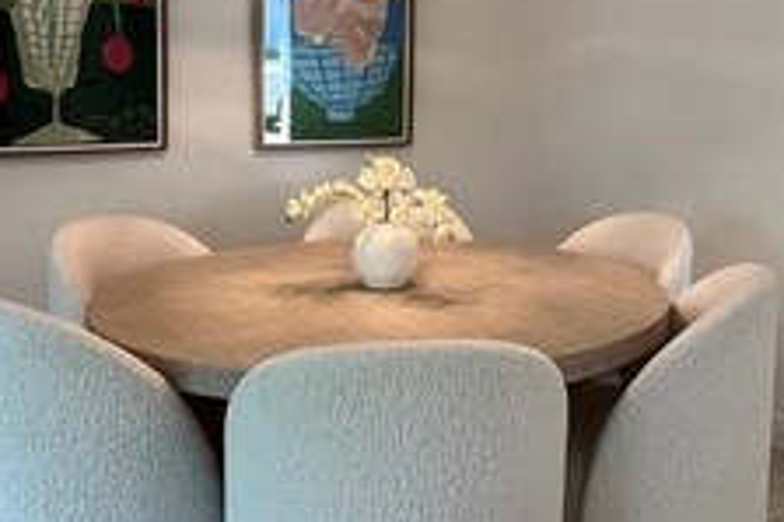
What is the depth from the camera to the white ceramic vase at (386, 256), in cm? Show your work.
Edges: (350, 255), (422, 255)
True size parallel to the image plane ≈ 18.8 cm
Size in pixels = 422 - 350 = 72 px
Focal length ≈ 920 px
Distance from the camera = focal length × true size / size in pixels = 920 × 18.8 / 72 = 240.2 cm
